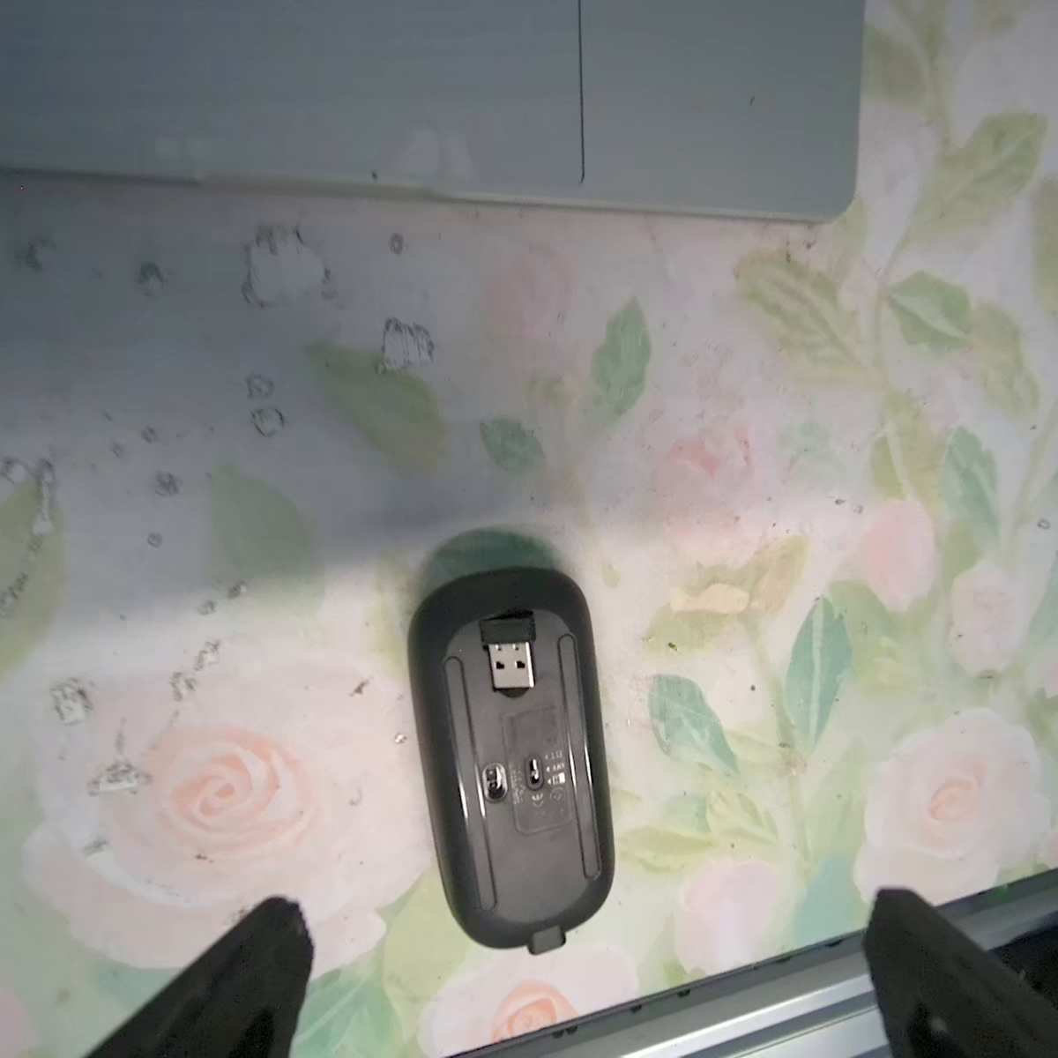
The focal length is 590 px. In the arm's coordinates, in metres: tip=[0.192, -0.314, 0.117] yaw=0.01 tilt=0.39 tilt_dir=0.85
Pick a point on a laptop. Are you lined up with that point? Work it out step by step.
Laptop: pixel (309, 82)
Spot straight below the gripper: (514, 697)
Error right in the image ~ -0.046 m
Error up in the image ~ 0.148 m
Image right, in the arm's axes = (cos(yaw), sin(yaw)) = (cos(0.01), sin(0.01)) = (1.000, 0.010)
Image up, in the arm's axes = (-sin(yaw), cos(yaw)) = (-0.010, 1.000)
Move = error right * image right + error up * image up = -0.046 * (1.000, 0.010) + 0.148 * (-0.010, 1.000) = (-0.047, 0.148) m
Target = tip + move = (0.192, -0.314) + (-0.047, 0.148) = (0.145, -0.166) m
Length of the move = sqrt((-0.047)**2 + 0.148**2) = 0.155 m
Lined up (within 0.02 m)? 0.155 >= 0.02, so no
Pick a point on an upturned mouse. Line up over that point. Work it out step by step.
Upturned mouse: pixel (522, 824)
Spot straight below the gripper: (514, 697)
Error right in the image ~ 0.002 m
Error up in the image ~ -0.037 m
Image right, in the arm's axes = (cos(yaw), sin(yaw)) = (cos(0.01), sin(0.01)) = (1.000, 0.010)
Image up, in the arm's axes = (-sin(yaw), cos(yaw)) = (-0.010, 1.000)
Move = error right * image right + error up * image up = 0.002 * (1.000, 0.010) + (-0.037) * (-0.010, 1.000) = (0.002, -0.037) m
Target = tip + move = (0.192, -0.314) + (0.002, -0.037) = (0.194, -0.351) m
Length of the move = sqrt(0.002**2 + (-0.037)**2) = 0.037 m
Lined up before the move (within 0.02 m)? 0.037 >= 0.02, so no
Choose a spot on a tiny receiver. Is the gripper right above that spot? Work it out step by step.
Tiny receiver: pixel (510, 663)
Spot straight below the gripper: (514, 697)
Error right in the image ~ -0.001 m
Error up in the image ~ 0.010 m
Image right, in the arm's axes = (cos(yaw), sin(yaw)) = (cos(0.01), sin(0.01)) = (1.000, 0.010)
Image up, in the arm's axes = (-sin(yaw), cos(yaw)) = (-0.010, 1.000)
Move = error right * image right + error up * image up = -0.001 * (1.000, 0.010) + 0.010 * (-0.010, 1.000) = (-0.001, 0.010) m
Target = tip + move = (0.192, -0.314) + (-0.001, 0.010) = (0.191, -0.304) m
Length of the move = sqrt((-0.001)**2 + 0.010**2) = 0.010 m
Lined up (within 0.02 m)? 0.010 < 0.02, so yes
